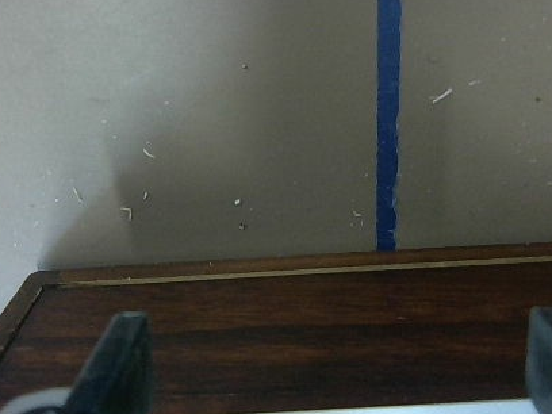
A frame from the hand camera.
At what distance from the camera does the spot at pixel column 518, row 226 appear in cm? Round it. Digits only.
29

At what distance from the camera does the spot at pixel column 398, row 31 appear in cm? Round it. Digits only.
25

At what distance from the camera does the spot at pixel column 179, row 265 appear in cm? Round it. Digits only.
32

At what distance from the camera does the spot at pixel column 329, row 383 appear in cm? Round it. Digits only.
27

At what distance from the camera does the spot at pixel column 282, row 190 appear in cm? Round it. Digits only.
29

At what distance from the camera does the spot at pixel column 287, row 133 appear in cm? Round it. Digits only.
28

